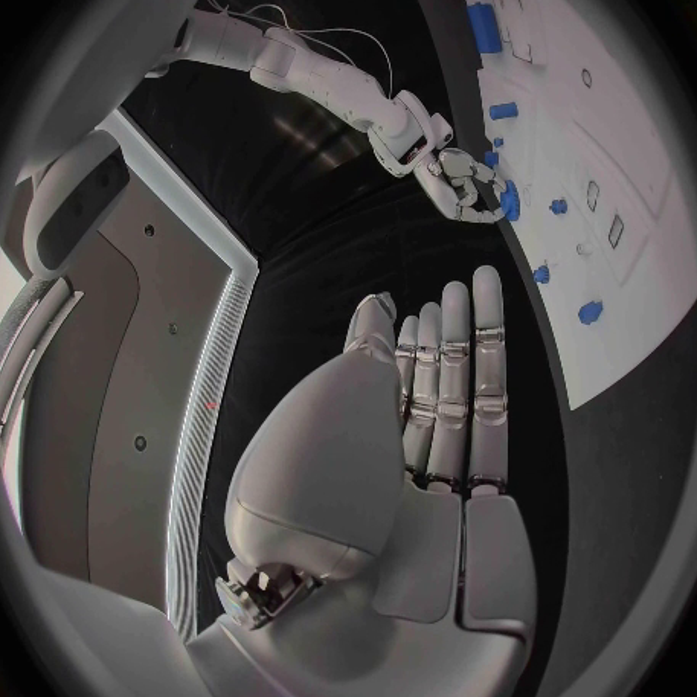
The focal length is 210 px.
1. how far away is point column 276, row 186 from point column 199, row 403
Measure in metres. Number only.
1.247
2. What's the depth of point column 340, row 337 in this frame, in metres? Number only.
0.875
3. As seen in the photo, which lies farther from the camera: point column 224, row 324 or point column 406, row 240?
point column 224, row 324
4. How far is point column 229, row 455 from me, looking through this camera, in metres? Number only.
1.051
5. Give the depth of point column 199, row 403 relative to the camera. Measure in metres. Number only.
1.151
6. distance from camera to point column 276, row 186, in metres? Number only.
1.184
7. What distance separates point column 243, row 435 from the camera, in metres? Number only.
1.033
